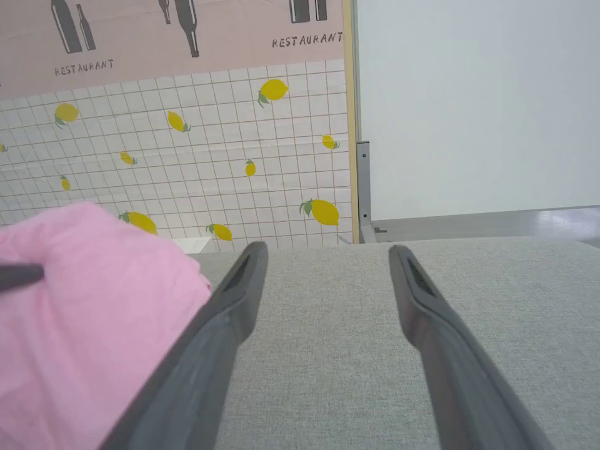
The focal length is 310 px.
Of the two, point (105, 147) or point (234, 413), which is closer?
point (234, 413)

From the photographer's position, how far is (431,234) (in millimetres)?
1109

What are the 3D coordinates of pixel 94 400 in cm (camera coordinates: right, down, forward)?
(-10.8, 9.2, 16.4)

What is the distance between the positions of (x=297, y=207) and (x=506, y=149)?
70.9 cm

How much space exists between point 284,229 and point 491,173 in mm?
720

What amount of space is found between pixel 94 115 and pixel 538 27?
1274 millimetres

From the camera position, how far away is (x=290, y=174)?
35.14 inches

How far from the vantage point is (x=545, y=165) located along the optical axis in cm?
97.0

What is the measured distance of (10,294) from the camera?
176 mm

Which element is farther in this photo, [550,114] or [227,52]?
[550,114]

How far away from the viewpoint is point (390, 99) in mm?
935

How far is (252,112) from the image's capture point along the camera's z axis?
83.2 centimetres

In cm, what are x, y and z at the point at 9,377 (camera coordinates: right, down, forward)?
(-14.7, 7.7, 15.5)

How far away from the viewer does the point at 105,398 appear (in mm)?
166

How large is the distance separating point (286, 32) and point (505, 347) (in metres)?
0.786

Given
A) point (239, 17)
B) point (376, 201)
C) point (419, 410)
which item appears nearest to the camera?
point (419, 410)

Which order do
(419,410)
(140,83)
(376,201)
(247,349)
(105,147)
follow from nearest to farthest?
(419,410), (247,349), (140,83), (105,147), (376,201)

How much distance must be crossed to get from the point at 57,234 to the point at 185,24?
75.7 cm

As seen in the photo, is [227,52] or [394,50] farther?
[394,50]

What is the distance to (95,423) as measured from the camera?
0.158 meters

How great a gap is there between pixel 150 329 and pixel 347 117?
2.433 feet

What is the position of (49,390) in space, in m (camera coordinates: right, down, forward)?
(-0.129, 0.085, 0.159)

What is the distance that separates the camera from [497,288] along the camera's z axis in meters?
0.305
